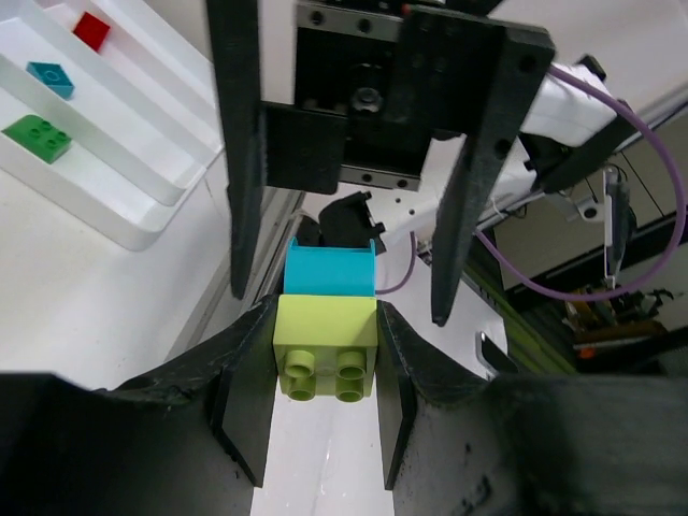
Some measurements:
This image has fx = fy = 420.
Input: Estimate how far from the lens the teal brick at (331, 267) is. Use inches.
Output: 5.8 inches
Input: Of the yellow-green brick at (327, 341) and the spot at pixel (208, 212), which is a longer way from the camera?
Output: the spot at pixel (208, 212)
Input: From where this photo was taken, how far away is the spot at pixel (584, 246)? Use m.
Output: 3.289 meters
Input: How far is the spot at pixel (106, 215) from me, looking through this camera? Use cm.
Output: 41.2 centimeters
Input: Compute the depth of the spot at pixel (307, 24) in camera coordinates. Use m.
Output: 0.179 meters
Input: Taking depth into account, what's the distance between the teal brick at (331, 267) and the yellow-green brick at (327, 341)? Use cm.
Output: 3.0 centimeters
